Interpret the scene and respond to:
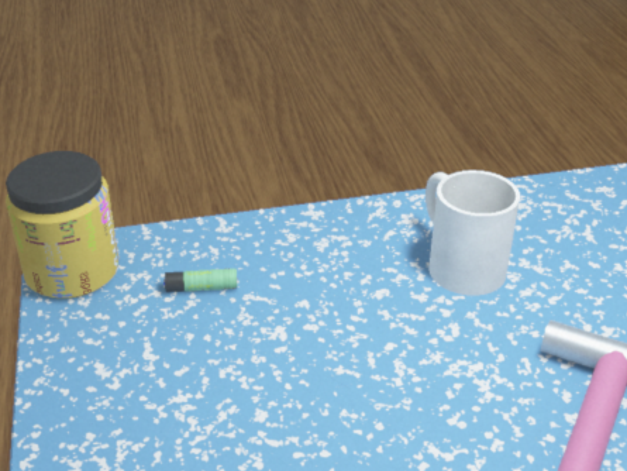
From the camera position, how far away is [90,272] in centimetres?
78.6

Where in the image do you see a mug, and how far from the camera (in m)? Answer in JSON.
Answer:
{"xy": [471, 237], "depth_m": 0.770}

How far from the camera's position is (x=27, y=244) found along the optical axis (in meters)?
0.76

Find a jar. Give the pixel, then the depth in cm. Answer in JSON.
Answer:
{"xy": [62, 223], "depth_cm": 74.3}

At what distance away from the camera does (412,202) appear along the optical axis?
0.92m

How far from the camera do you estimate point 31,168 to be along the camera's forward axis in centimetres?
77.2

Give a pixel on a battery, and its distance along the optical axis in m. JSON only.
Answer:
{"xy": [200, 279], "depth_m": 0.797}

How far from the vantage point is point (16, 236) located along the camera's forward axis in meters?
0.77

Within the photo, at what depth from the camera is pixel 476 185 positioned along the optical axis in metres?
0.81

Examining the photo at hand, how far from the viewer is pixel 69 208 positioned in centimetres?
74.2

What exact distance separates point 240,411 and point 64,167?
10.48 inches

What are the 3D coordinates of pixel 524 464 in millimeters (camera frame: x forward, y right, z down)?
(660, 150, 164)

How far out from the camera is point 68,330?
76.5 cm

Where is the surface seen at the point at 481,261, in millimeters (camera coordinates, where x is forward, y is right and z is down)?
(785, 142, 22)
